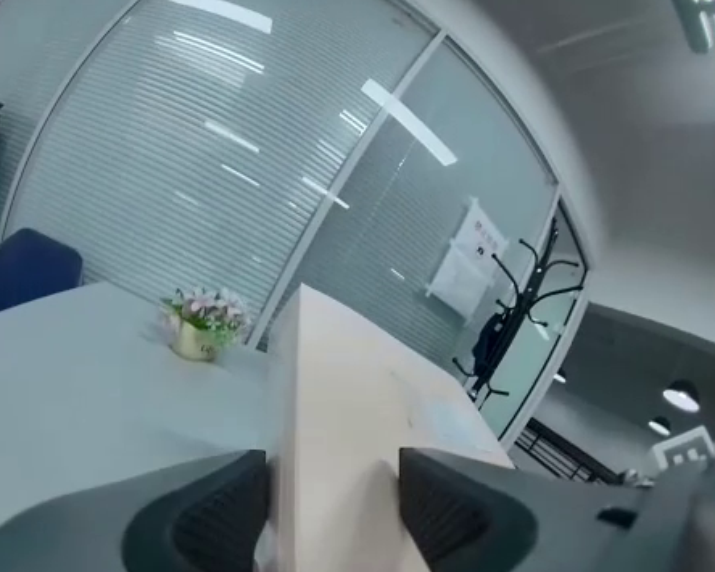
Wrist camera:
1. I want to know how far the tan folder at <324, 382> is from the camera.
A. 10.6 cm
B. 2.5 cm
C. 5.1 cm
A
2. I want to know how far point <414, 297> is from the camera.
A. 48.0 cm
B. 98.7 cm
B
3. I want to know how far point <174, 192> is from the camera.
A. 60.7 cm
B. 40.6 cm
A
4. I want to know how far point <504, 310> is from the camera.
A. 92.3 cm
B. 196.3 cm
A
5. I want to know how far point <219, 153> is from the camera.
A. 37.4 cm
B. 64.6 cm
B
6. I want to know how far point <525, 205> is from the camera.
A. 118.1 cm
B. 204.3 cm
A
